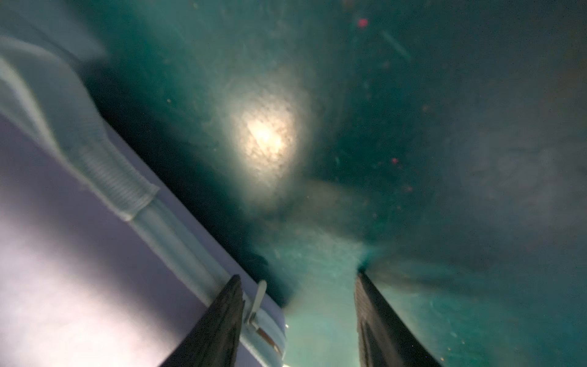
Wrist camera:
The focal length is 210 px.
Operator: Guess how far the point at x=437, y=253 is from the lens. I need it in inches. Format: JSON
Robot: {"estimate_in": 2.9}
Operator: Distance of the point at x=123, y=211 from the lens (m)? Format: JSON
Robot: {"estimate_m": 0.078}
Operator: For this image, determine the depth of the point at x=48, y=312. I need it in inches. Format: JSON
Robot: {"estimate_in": 2.8}
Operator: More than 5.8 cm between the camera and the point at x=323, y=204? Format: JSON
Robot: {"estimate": true}
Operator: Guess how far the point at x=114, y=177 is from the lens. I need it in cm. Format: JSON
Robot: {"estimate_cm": 7.8}
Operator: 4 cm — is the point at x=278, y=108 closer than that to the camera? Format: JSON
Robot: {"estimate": false}
